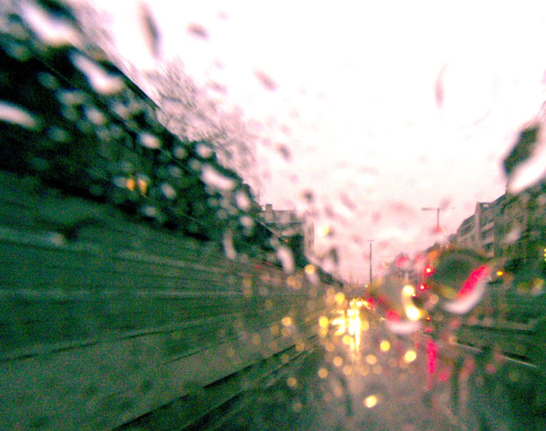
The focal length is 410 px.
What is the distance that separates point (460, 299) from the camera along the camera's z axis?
51.7 metres

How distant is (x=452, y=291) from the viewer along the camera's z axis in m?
56.8

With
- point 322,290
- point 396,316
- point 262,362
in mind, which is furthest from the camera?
point 396,316

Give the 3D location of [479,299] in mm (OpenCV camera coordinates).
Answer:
(23413, 9052, 43056)

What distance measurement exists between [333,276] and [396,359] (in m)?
37.6

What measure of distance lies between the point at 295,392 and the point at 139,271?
4301 millimetres

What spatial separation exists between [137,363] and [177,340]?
128 centimetres

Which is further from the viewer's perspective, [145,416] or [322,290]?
[322,290]

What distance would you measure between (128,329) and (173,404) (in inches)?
64.6

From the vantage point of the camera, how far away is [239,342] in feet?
32.7

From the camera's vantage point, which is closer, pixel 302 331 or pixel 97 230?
pixel 97 230

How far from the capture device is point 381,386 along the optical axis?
8128 millimetres

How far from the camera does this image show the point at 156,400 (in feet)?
19.2

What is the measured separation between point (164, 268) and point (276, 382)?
4.76m

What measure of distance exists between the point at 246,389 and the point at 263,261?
485 cm

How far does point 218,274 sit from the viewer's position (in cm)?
898

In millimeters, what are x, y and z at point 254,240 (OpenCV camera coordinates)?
(-537, 794, 13030)

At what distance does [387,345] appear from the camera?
17968 millimetres

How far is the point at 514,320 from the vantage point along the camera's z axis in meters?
32.4

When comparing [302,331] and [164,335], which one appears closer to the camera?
[164,335]

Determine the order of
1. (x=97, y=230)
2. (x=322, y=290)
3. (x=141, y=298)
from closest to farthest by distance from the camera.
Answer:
(x=97, y=230) < (x=141, y=298) < (x=322, y=290)

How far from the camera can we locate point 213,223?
31.4 feet

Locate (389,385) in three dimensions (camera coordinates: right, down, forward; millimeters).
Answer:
(2462, 3638, 8163)
